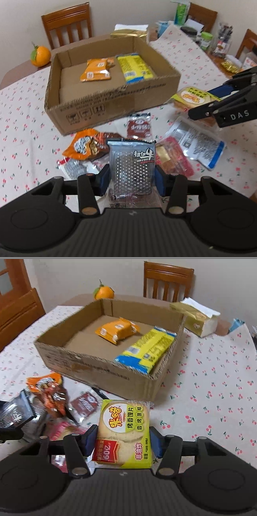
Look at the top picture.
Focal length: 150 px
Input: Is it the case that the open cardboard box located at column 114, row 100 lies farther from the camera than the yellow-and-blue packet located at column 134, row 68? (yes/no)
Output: No.
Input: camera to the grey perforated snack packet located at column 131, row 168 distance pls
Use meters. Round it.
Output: Roughly 0.14 m.
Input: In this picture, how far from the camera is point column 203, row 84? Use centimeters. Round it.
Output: Roughly 36 cm.
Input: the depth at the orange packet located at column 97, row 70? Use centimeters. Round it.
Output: Roughly 32 cm.
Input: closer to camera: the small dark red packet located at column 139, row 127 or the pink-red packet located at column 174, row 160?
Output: The pink-red packet.
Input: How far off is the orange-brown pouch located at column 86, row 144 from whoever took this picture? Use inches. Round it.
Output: Roughly 10 in.
